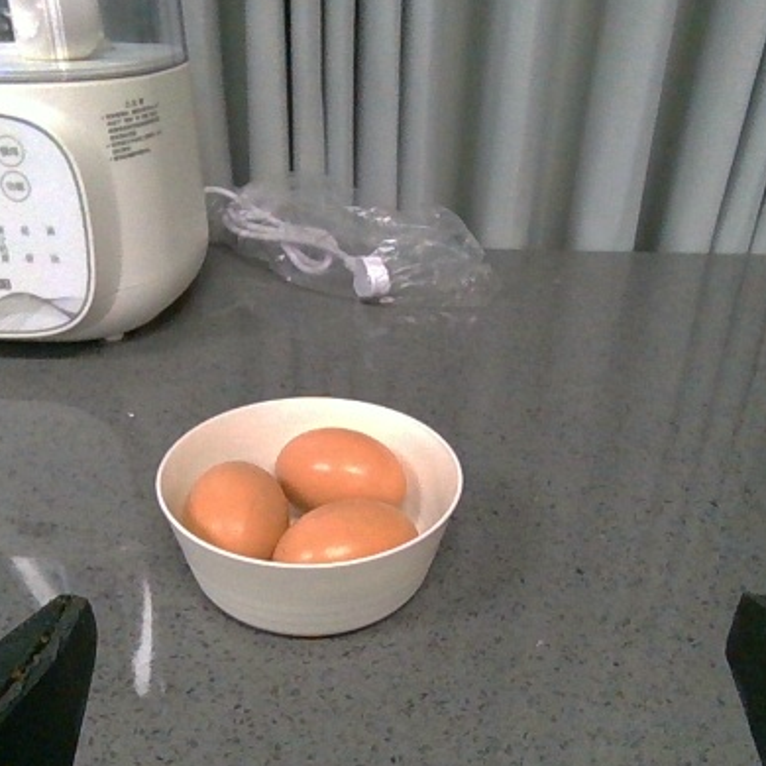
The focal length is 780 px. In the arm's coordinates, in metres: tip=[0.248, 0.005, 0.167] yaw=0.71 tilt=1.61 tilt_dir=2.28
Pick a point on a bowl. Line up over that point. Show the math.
Bowl: at (309, 584)
Going straight down, the gripper lands: below the image
Offset right in the image: about -0.018 m
Offset up in the image: about 0.137 m
Image right, in the arm's axes = (cos(yaw), sin(yaw)) = (cos(0.71), sin(0.71)) = (0.758, 0.652)
Image up, in the arm's axes = (-sin(yaw), cos(yaw)) = (-0.652, 0.758)
Move = offset right * image right + offset up * image up = -0.018 * (0.758, 0.652) + 0.137 * (-0.652, 0.758) = (-0.103, 0.092) m
New position = tip + move = (0.248, 0.005) + (-0.103, 0.092) = (0.145, 0.097) m
Distance to move = sqrt((-0.103)^2 + 0.092^2) = 0.138 m
Lined up already (within 0.02 m)? 0.138 >= 0.02, so no
